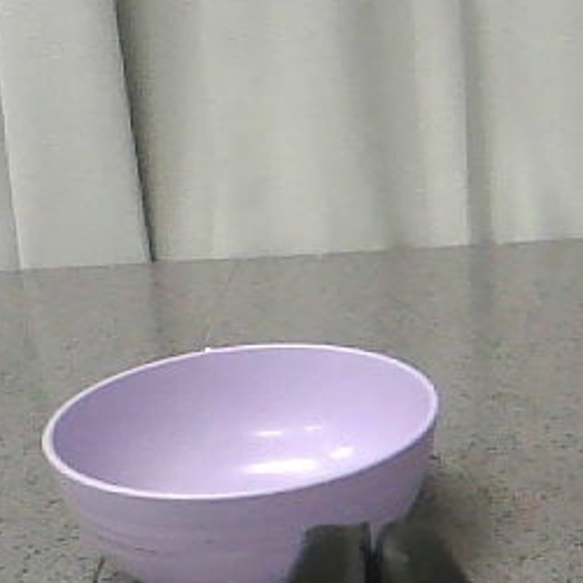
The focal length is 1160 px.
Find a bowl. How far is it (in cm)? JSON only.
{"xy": [204, 460], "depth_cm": 44.4}
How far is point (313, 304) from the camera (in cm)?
72.1
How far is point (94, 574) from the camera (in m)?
0.415
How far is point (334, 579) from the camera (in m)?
0.102
